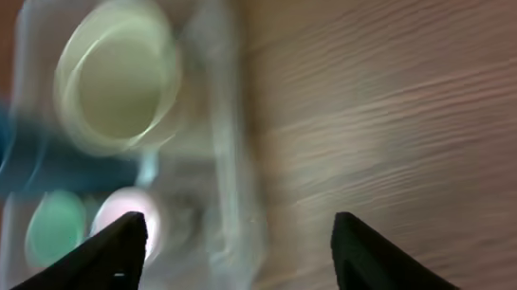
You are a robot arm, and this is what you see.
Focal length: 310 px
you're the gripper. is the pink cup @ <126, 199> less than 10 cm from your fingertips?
No.
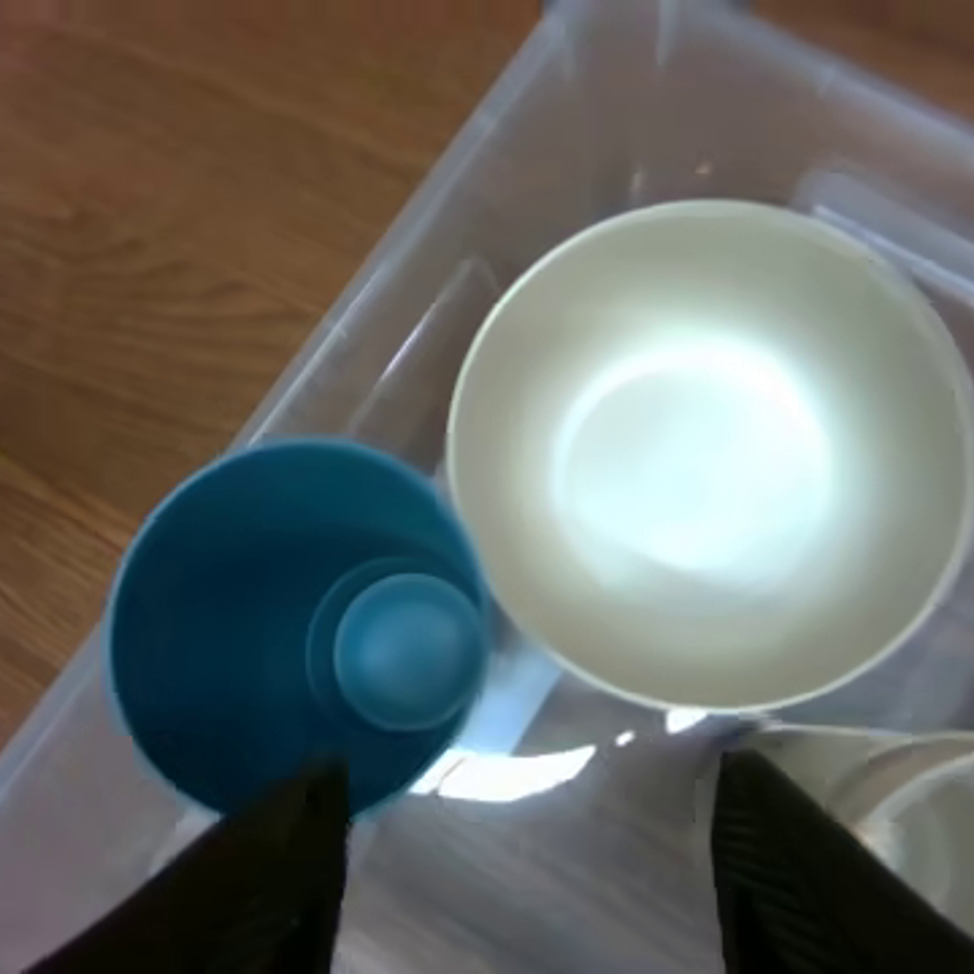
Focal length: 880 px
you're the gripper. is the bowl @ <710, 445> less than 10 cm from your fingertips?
No.
